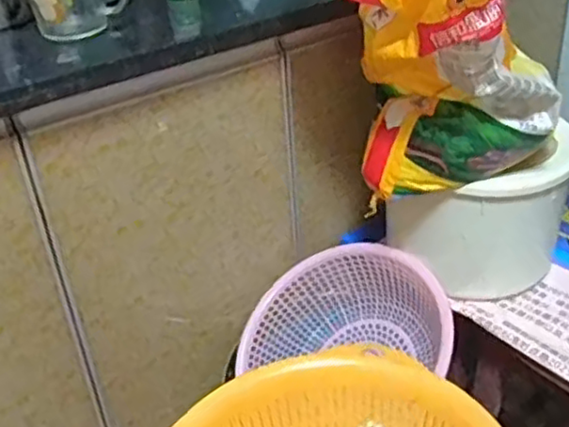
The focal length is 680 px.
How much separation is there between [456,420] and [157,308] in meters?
0.519

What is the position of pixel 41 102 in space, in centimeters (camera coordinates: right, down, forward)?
(-24.8, -11.7, 73.8)

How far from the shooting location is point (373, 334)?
3.546 ft

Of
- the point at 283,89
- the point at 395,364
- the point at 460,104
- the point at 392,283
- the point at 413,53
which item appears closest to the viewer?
the point at 395,364

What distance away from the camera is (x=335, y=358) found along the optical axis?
0.671 metres

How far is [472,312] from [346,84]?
0.382 meters

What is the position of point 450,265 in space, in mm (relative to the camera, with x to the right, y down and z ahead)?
(248, 78, 1001)

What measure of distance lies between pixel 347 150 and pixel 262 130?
0.171 meters

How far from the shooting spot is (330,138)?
104.5 cm

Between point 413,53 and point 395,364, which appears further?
point 413,53

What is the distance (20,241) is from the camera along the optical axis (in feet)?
2.683

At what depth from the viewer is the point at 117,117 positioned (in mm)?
821

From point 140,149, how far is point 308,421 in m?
0.389

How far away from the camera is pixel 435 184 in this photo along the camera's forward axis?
879 mm

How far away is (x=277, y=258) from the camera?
108.1 cm

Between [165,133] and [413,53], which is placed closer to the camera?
[413,53]

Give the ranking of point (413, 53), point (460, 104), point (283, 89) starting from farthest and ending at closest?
point (283, 89) → point (460, 104) → point (413, 53)

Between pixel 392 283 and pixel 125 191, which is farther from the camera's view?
pixel 392 283

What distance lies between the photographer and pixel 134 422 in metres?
1.070

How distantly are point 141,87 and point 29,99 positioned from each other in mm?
136

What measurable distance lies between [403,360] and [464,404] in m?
0.069

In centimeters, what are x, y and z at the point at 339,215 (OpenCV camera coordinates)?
(9.2, 0.3, 112.4)

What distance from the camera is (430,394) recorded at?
0.629 m
